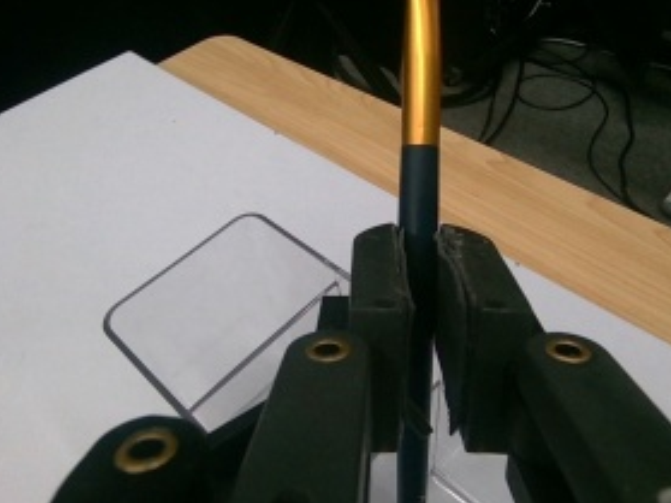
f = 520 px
[request] From this vantage point, how far off is the spot at [354, 196], in centimetres? Don't use digits.
[reply] thirty-four centimetres
[request] Give me the range from the camera to the spot at [535, 496]. (Unit: centimetres) Don't use digits.
[reply] seven centimetres
[request] Please compare the spot at [54, 44] and the spot at [585, 92] and say which is nearer to the camera.
[reply] the spot at [54, 44]
[request] What distance is the spot at [275, 66] from the camera at, in centimetres? Don't use digits.
[reply] forty-nine centimetres
[request] Which one is farther, camera-wise: the spot at [407, 321] or the spot at [530, 15]?
[reply] the spot at [530, 15]
